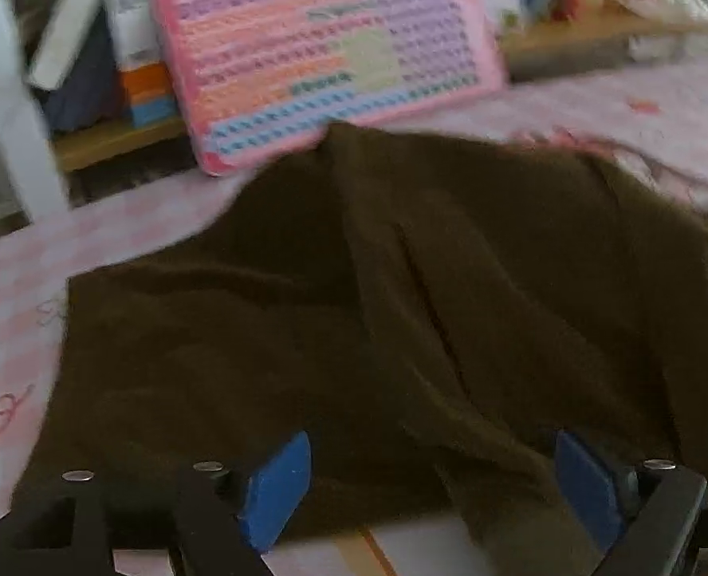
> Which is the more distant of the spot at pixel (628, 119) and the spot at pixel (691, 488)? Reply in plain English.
The spot at pixel (628, 119).
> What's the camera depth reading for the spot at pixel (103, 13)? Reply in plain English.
It's roughly 44.9 centimeters from the lens.
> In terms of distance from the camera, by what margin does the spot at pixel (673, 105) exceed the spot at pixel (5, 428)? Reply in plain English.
Close to 23.6 centimeters.
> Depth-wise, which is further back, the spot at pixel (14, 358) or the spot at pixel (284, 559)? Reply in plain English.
I'd go with the spot at pixel (14, 358).
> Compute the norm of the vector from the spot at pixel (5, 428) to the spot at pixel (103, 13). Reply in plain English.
Roughly 35.4 centimeters.
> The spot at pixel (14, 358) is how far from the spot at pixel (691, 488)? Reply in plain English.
Looks like 36.8 centimeters.
